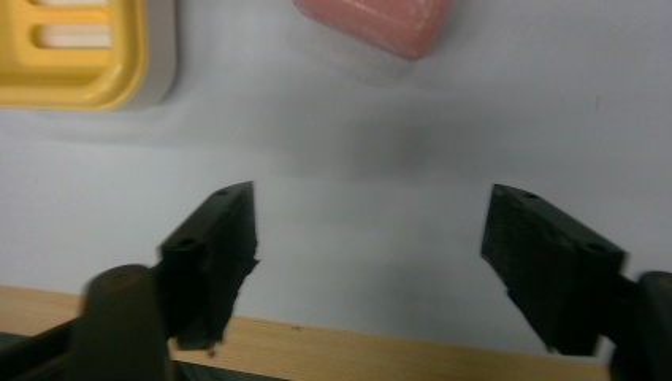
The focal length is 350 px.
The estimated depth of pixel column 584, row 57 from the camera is thirteen centimetres.
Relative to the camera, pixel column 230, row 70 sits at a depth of fifteen centimetres.
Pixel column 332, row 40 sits fourteen centimetres from the camera.
